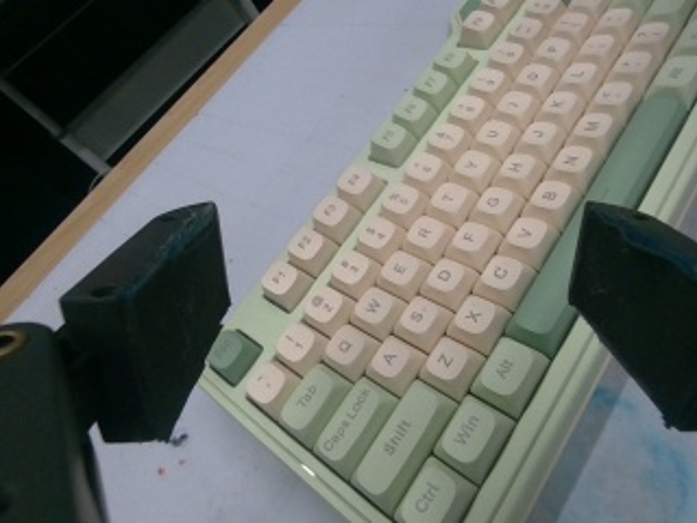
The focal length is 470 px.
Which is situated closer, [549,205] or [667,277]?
[667,277]

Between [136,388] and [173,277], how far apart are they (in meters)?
0.02

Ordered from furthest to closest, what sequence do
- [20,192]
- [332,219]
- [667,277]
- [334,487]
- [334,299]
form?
1. [20,192]
2. [332,219]
3. [334,299]
4. [334,487]
5. [667,277]

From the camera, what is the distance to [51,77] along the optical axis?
138.3cm

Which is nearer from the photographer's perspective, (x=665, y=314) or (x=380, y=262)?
(x=665, y=314)

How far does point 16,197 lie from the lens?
1.49 meters

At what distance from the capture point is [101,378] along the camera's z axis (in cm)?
7.4

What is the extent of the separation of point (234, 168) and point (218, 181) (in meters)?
0.01

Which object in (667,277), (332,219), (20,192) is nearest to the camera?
(667,277)

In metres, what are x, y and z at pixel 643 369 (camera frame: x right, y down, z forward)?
(0.053, 0.019, 0.081)

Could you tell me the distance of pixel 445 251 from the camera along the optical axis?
18.9 centimetres

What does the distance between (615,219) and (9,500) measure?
99 mm

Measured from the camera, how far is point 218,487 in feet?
0.69

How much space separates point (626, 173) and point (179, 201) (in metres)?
0.29

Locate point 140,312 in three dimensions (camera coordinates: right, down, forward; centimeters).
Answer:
(-3.1, 0.8, 7.3)

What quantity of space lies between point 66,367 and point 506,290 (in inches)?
5.33

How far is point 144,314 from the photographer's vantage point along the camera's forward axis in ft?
0.24

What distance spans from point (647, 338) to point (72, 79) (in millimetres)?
1688

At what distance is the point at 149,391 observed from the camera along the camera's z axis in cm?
7.5

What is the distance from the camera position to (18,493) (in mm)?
48

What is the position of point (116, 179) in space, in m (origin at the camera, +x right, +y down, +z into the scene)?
(-0.213, -0.075, 0.444)

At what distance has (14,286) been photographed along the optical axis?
418 millimetres

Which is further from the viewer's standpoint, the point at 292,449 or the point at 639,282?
the point at 292,449
